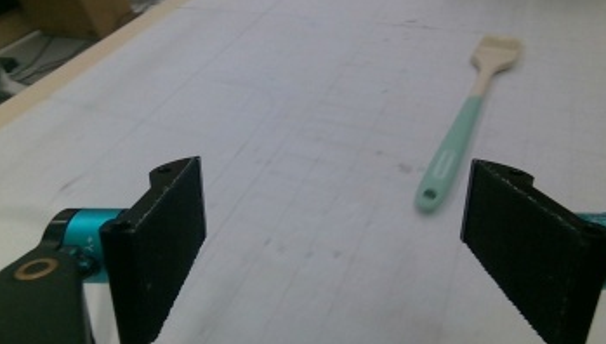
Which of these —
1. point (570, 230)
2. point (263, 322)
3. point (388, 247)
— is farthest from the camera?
point (388, 247)

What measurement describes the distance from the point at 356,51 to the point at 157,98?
18.6cm

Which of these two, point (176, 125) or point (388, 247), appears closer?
point (388, 247)

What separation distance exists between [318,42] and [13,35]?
8.152 ft

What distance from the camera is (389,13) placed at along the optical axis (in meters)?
0.395

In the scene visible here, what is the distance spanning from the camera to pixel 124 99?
1.102ft

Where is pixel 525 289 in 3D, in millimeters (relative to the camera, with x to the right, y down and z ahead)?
(47, 25, 81)

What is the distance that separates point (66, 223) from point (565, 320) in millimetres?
99

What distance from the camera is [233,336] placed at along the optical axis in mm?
178

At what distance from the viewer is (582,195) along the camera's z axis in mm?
211

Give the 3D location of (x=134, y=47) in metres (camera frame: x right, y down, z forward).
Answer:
(-0.186, -0.137, 0.408)

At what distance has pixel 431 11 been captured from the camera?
1.265 feet

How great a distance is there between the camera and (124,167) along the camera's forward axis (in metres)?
0.271

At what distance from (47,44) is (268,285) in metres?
2.447

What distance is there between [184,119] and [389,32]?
0.212m

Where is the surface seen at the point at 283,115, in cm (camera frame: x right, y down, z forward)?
(-1.5, -4.4, 29.2)

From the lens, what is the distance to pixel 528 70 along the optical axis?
0.296 meters

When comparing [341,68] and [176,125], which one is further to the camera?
[341,68]

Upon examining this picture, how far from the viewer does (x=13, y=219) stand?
0.764 feet

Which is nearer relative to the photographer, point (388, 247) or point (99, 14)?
point (388, 247)

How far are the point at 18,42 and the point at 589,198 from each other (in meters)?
2.722

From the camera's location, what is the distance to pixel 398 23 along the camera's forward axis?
376 mm

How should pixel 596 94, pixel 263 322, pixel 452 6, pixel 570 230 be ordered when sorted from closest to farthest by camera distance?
pixel 570 230 < pixel 263 322 < pixel 596 94 < pixel 452 6
